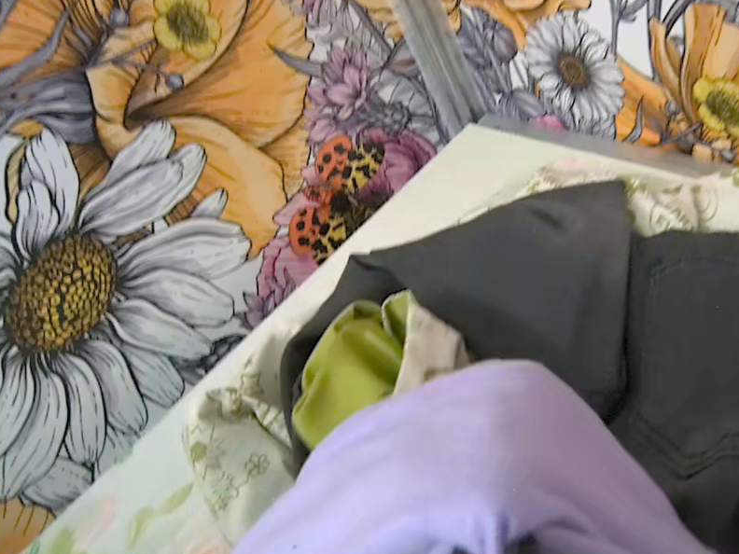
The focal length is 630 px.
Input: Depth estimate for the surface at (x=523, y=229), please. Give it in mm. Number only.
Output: 416
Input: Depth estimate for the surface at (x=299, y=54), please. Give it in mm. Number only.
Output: 673
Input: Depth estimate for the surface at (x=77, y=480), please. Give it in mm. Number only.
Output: 696
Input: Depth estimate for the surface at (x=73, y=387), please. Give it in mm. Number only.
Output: 665
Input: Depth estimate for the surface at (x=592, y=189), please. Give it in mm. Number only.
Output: 451
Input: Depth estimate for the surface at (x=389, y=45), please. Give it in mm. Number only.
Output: 725
